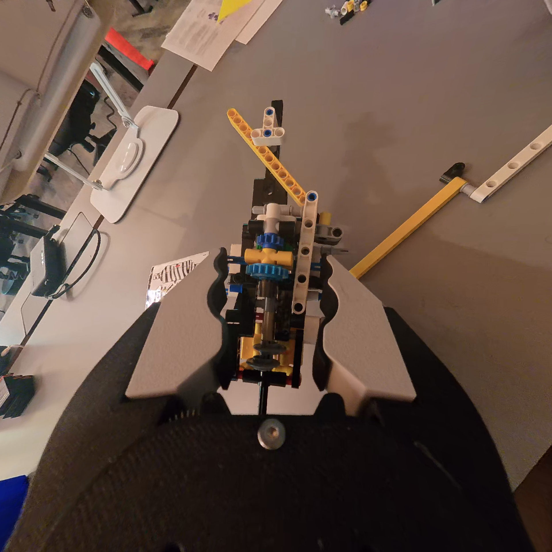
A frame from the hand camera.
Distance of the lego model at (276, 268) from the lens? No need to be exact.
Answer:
12 centimeters
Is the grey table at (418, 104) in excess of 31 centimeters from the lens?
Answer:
no
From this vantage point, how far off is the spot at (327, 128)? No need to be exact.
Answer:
24 centimeters
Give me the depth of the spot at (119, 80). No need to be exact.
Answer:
270 centimeters
